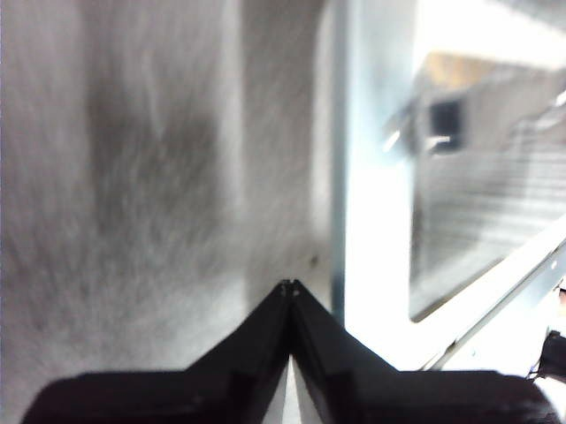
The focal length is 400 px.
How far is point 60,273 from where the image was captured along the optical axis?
10.2 cm

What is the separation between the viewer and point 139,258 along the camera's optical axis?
11.6cm

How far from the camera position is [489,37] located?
0.743ft

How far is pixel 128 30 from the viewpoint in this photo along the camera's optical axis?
10.0 centimetres

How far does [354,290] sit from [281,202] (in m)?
0.062

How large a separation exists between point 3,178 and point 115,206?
26mm

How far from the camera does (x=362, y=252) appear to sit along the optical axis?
18.3cm

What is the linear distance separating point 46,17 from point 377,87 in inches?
4.63

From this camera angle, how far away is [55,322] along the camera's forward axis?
104mm

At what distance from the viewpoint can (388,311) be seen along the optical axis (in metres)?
0.209

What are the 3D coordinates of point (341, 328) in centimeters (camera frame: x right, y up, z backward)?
(1.3, -2.8, -9.6)

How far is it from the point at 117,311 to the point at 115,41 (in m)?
0.072

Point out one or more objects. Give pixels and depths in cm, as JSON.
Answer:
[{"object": "dark grey table", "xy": [133, 221], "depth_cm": 11.2}, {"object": "oven door", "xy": [377, 265], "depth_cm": 19.4}]

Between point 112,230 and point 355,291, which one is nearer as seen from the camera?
point 112,230

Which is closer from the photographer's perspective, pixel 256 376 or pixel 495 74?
pixel 256 376

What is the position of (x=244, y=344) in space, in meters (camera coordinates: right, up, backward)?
(-0.010, -0.029, -0.089)

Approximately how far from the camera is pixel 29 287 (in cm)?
9.8

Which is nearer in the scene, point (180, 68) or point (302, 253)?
point (180, 68)
